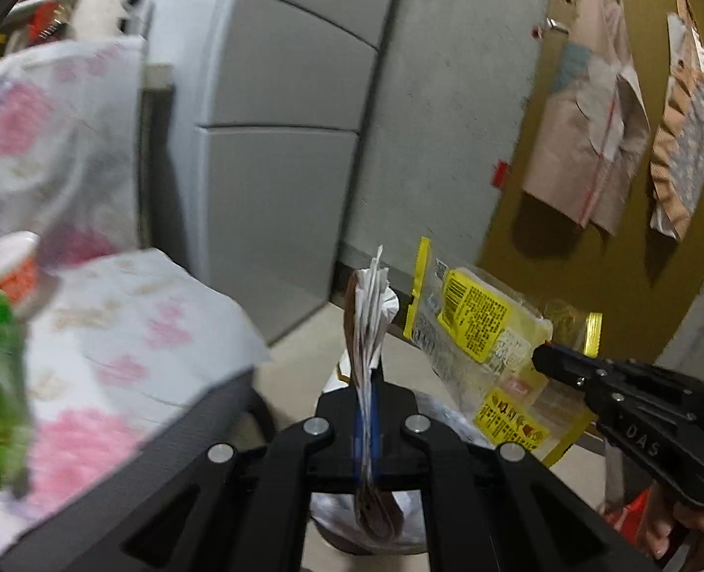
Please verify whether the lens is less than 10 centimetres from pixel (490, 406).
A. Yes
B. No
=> B.
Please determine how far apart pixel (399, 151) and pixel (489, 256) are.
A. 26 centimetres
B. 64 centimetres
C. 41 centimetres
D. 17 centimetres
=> C.
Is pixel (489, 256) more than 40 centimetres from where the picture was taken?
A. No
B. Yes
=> B.
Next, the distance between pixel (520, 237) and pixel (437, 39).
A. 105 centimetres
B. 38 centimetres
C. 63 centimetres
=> C.
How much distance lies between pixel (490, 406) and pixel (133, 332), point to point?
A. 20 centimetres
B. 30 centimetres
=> B.
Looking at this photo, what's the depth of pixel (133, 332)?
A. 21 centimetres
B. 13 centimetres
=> A.
